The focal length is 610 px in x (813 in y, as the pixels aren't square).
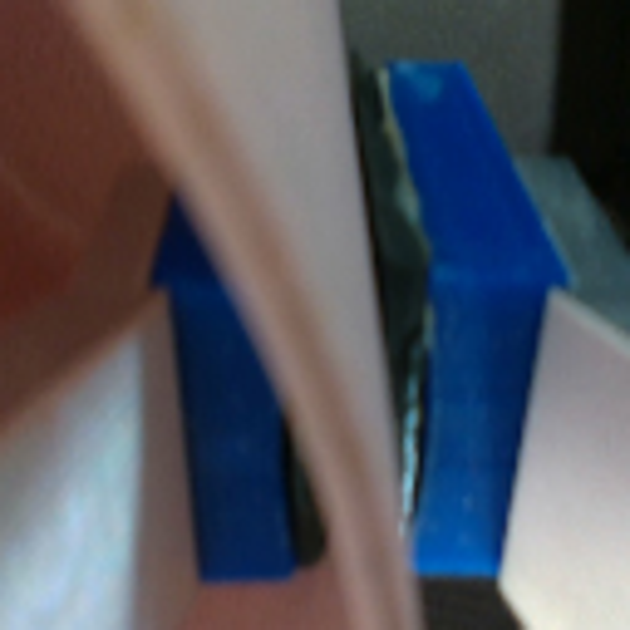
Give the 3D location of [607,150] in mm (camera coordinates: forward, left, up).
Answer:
(583, -277, 116)

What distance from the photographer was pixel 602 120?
57.5cm

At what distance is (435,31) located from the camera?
1.728ft

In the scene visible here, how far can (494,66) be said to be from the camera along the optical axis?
544mm

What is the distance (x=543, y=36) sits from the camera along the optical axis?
0.546 m

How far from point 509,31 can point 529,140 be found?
0.075m

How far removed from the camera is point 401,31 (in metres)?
0.522

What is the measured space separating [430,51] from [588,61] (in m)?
0.152

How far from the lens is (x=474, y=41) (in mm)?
535

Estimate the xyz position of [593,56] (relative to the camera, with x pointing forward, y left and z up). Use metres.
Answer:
(0.559, -0.252, 0.175)

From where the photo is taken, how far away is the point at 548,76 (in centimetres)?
55.5

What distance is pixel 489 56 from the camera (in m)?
0.540
